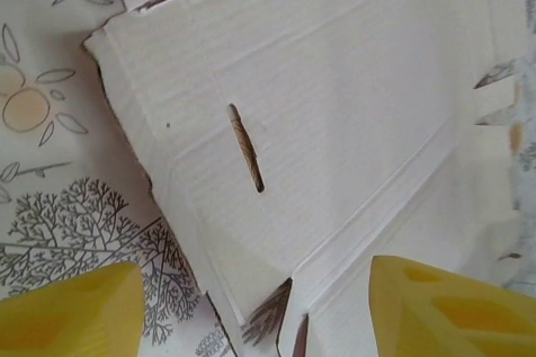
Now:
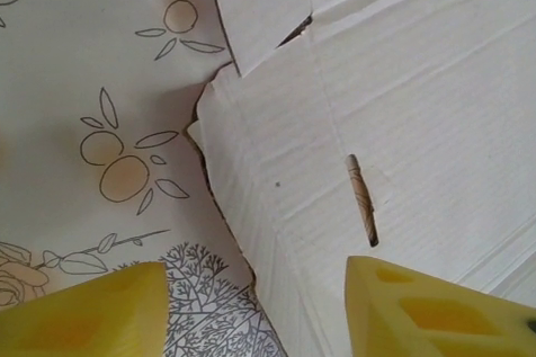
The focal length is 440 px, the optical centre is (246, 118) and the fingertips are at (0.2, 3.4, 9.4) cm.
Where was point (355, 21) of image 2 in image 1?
out of view
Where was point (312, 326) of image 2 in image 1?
[214, 268]
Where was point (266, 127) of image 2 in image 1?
[153, 72]
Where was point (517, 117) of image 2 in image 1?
[365, 83]
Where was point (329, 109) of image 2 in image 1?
[207, 62]
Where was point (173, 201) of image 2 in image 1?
[73, 135]
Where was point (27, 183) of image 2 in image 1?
out of view
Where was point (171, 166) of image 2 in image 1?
[70, 102]
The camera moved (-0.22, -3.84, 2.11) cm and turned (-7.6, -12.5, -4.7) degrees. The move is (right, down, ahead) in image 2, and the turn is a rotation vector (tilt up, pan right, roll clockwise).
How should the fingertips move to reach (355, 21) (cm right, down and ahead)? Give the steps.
Same point in image 1: out of view, so can't triangulate
Depth ≈ 13.0 cm
Right of the camera = (x - centre x) * depth / focal length = (355 - 246) * 13.0 / 440 = 3.2 cm
Down from the camera = (y - centre y) * depth / focal length = (21 - 118) * 13.0 / 440 = -2.9 cm
From the fingertips = (right, down, depth) - fingertips = (3.2, -2.9, 13.0) - (0.2, 3.4, 9.4) = (3.0, -6.3, 3.6) cm
Between the fingers? no
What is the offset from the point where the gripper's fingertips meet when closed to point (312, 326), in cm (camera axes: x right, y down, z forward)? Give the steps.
Same point in image 1: (214, 268)
Lens distortion: small
Without the rotation = (214, 268) rotated by (7.6, 12.5, 4.7) degrees = (300, 207)
Shift in y = 207 - 326 = -119 px
Pixels from centre = 207 - 118 = 89 px
Depth = (focal length * move down - pixels from centre * move ahead) / shift = (440 * (-3.84) - 89 * 2.11) / (-119) = (-1689.6 - 187.79) / (-119) = -1877.39 / (-119) = 15.8 cm
Right of the camera = (x - centre x) * depth / focal length = (312 - 246) * 15.8 / 440 = 2.4 cm
Down from the camera = (y - centre y) * depth / focal length = (326 - 118) * 15.8 / 440 = 7.5 cm
From the fingertips = (right, down, depth) - fingertips = (2.4, 7.5, 15.8) - (0.2, 3.4, 9.4) = (2.2, 4.1, 6.4) cm
Between the fingers? no
